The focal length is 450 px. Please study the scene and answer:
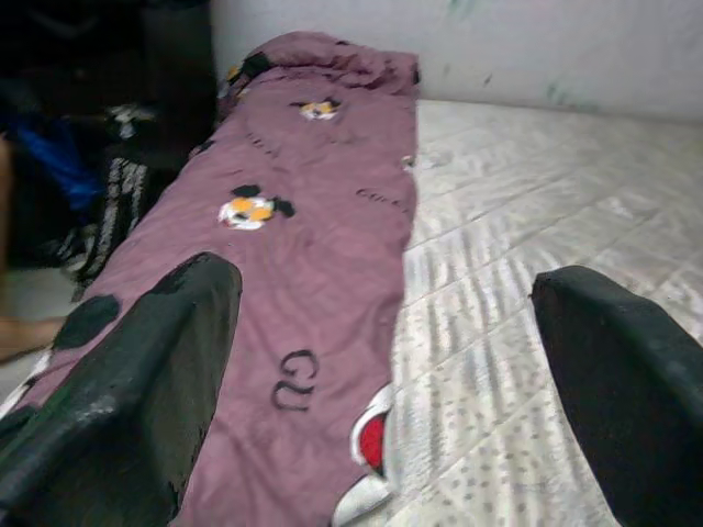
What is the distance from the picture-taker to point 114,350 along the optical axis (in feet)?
0.20

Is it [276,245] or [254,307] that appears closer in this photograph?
[254,307]

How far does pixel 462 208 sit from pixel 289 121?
45.7 centimetres

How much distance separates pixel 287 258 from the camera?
2.110 feet

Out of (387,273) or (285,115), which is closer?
(387,273)

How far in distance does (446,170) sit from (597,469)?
0.91m

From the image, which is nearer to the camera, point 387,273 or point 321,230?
point 387,273

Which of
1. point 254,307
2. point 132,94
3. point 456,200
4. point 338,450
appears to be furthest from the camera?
point 132,94

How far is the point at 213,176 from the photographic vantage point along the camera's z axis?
826mm

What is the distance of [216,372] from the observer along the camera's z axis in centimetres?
8.7

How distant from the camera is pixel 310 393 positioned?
456 millimetres

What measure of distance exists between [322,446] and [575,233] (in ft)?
1.97

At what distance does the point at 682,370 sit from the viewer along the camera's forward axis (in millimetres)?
61

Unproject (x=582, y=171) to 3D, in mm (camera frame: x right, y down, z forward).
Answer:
(500, -191, 978)

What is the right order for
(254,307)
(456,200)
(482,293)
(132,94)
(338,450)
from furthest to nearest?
(132,94), (456,200), (482,293), (254,307), (338,450)

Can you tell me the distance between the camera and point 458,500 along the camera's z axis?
0.41m

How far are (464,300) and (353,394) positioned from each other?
24.7cm

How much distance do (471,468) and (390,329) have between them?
7.07 inches

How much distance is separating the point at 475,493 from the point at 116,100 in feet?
3.53

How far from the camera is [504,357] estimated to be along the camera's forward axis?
552 mm

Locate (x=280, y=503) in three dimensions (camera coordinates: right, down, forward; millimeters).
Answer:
(-61, 201, 364)

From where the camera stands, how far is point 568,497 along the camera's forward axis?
1.386 ft

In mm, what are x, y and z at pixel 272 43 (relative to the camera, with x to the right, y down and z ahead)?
(-225, -592, 1222)
